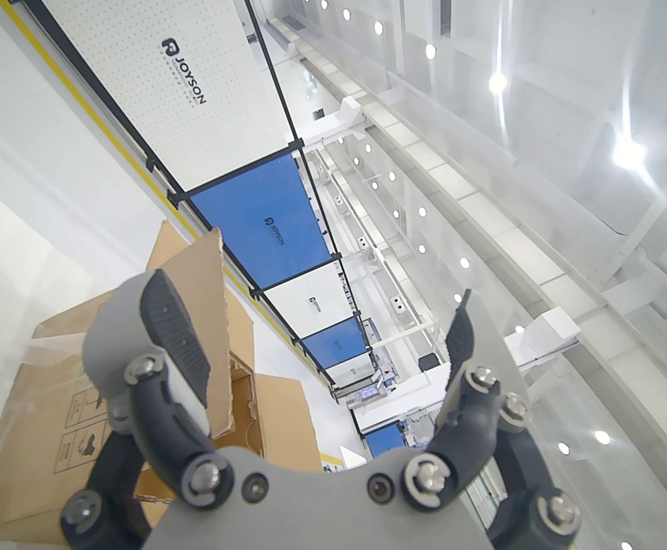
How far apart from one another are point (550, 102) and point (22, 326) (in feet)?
29.90

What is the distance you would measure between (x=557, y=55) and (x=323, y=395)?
8.27 m

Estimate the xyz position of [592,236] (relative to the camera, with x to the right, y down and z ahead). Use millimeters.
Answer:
(6504, -974, 7485)

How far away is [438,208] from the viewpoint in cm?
1012.9

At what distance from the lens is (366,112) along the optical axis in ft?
36.78

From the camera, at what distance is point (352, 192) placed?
11805 mm

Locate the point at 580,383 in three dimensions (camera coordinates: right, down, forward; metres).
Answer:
(6.430, 2.831, 7.676)

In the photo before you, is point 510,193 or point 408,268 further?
point 408,268

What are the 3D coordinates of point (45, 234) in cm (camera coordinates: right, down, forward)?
(-115.6, -16.4, 109.7)

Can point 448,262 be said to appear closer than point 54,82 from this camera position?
No

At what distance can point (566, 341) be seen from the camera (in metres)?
7.15

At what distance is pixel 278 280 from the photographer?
3.60m

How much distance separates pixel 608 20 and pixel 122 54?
7330mm

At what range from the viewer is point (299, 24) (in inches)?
458.84

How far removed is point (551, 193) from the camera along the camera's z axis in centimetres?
783.3

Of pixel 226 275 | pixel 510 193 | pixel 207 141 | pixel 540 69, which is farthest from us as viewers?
pixel 510 193

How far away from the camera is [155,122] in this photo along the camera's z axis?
1.99m

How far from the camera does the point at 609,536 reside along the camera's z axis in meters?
6.72

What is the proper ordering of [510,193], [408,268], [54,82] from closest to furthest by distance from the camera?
[54,82] → [510,193] → [408,268]

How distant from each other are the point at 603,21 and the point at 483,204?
16.892ft

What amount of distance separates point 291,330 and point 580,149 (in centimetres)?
750.3

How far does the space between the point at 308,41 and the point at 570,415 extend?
1554.2 centimetres

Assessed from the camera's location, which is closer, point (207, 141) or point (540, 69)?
point (207, 141)
